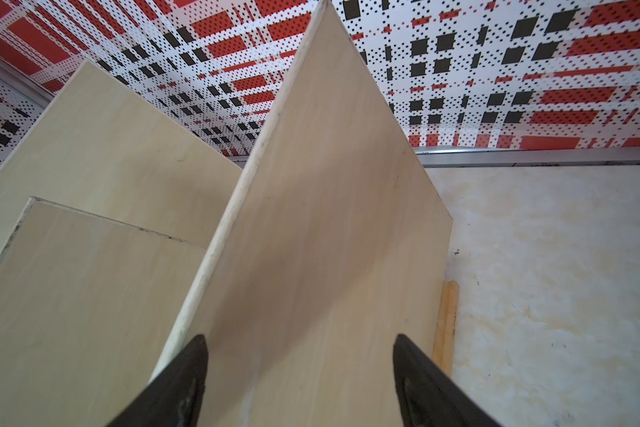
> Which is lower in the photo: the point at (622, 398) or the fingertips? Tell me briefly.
The point at (622, 398) is lower in the photo.
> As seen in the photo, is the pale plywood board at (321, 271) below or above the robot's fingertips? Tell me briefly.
The pale plywood board at (321, 271) appears above the robot's fingertips in the photo.
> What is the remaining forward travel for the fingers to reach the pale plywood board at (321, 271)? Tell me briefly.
The pale plywood board at (321, 271): 2.3 inches.
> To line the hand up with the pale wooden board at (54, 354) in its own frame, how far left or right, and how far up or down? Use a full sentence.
Move the gripper 8.0 inches to the left and 4.0 inches down.
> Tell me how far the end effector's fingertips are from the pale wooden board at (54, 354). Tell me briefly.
It measures 9.3 inches.
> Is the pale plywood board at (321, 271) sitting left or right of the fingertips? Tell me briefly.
Right, as far as I can tell.
